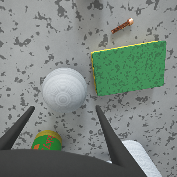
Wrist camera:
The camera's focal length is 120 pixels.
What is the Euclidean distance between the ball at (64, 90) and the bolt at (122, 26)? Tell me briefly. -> Estimated: 5.0 inches.
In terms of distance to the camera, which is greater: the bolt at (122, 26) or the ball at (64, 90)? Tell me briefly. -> The bolt.
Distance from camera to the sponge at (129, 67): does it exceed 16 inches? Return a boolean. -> false
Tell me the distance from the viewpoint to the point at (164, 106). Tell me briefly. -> Close to 9.9 inches.
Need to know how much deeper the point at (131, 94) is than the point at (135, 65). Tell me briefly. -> Something like 1.7 inches.
